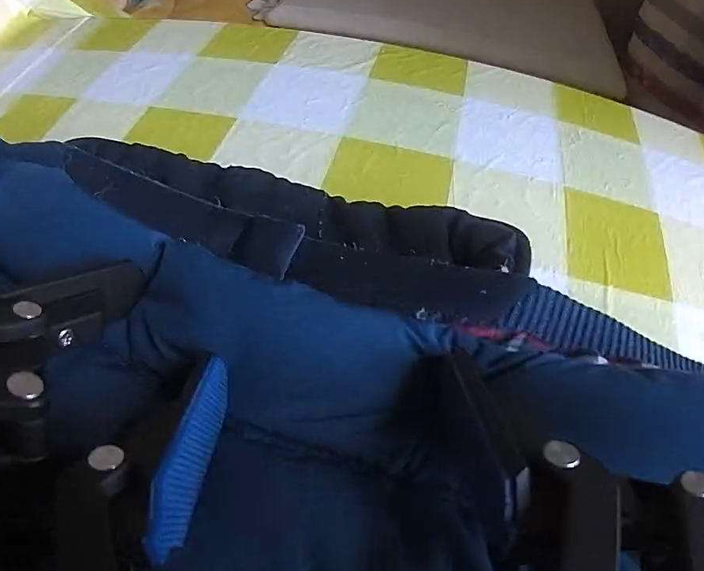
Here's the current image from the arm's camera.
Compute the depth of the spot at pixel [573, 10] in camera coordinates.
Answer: Roughly 28.0 inches.
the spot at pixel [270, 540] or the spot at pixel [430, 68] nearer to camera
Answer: The spot at pixel [270, 540].
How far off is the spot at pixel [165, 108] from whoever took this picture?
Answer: Roughly 10.5 inches.
